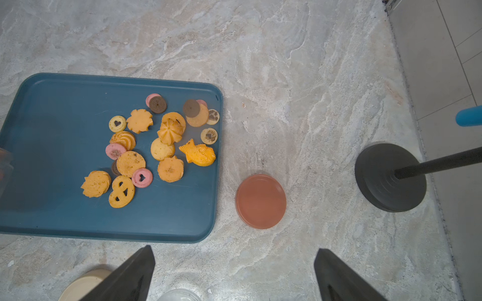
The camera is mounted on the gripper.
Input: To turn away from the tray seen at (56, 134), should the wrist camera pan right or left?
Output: right
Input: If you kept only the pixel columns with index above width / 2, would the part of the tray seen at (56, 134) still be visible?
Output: no
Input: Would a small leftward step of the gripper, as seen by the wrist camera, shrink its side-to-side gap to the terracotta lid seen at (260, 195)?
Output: no
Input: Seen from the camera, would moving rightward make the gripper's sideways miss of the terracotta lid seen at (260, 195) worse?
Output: no
